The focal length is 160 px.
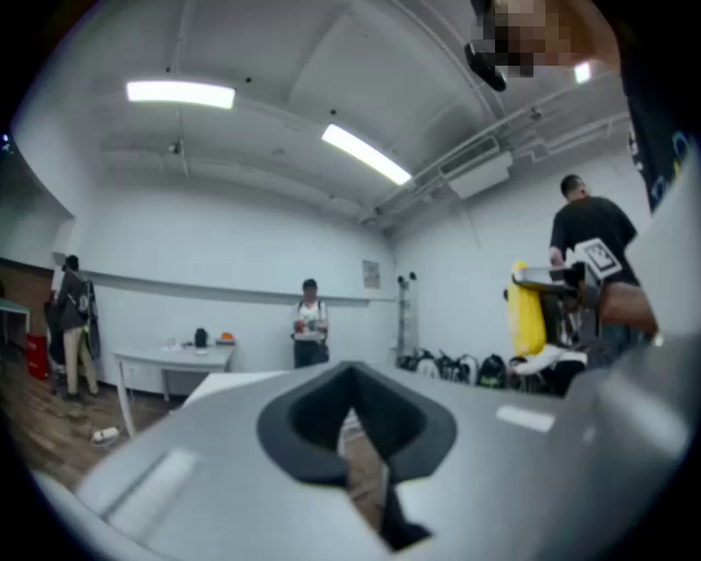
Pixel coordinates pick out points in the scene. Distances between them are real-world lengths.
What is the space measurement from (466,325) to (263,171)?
3.886 m

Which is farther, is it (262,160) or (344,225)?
(344,225)

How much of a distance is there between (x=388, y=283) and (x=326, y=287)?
4.771ft

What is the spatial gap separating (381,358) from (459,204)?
10.844 feet

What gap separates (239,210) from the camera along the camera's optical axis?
6.841 feet

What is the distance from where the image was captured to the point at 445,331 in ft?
8.617

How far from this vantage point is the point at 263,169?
75.78 inches

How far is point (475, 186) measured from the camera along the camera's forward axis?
81.40 inches

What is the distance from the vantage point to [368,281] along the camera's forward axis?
321.5cm

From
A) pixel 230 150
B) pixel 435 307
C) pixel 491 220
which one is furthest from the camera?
pixel 435 307

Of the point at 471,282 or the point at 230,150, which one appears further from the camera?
the point at 471,282

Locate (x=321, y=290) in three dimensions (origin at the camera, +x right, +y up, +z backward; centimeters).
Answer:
(-48.5, -16.9, -261.4)

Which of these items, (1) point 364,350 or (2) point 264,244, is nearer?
(2) point 264,244

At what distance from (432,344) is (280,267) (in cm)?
292.5

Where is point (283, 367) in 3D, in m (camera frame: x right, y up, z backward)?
(-0.995, -1.268, -2.138)

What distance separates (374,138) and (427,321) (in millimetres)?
3202

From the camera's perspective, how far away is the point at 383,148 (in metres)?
2.115

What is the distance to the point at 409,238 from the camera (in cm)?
342.7

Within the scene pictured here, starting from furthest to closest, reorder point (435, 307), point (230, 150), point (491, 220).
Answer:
point (435, 307), point (491, 220), point (230, 150)

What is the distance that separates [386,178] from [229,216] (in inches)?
100.27

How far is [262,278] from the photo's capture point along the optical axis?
7.021 ft

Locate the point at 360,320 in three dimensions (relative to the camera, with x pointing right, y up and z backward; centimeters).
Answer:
(17.0, -74.8, -302.1)

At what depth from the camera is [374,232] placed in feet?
11.753
